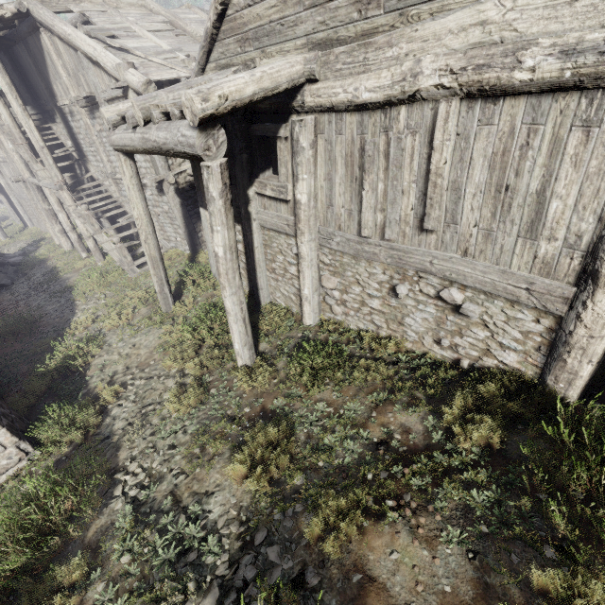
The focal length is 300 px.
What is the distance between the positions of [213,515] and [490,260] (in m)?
5.28

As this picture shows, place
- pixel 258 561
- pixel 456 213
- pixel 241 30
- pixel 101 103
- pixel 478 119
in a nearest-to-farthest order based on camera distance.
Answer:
pixel 258 561 → pixel 478 119 → pixel 456 213 → pixel 241 30 → pixel 101 103

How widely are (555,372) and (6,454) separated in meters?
9.60

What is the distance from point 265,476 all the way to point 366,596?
1817 mm

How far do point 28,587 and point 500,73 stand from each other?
8.48 m

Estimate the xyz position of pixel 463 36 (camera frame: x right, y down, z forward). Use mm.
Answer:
(1868, -3084, 3506)

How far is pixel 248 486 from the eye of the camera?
439 centimetres

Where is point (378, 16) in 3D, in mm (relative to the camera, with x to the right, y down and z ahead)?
(1043, -3918, 4145)

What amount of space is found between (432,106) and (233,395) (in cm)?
595

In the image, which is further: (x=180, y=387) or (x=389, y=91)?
(x=180, y=387)

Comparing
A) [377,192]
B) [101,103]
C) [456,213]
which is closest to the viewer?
[456,213]

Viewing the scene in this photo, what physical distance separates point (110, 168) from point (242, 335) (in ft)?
42.6

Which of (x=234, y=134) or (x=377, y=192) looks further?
(x=234, y=134)

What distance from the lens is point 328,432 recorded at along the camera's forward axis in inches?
189

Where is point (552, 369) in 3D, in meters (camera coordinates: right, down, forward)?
(3.45, 0.92, 4.18)

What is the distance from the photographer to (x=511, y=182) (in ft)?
12.1

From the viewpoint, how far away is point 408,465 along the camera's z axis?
4.05 metres

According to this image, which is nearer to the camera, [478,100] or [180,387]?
[478,100]

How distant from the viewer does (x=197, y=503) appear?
14.6 ft

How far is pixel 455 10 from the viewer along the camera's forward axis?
3.51 metres

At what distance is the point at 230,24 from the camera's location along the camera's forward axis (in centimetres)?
605

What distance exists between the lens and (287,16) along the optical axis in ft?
16.7

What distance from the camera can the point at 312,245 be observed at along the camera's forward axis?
6.60 m
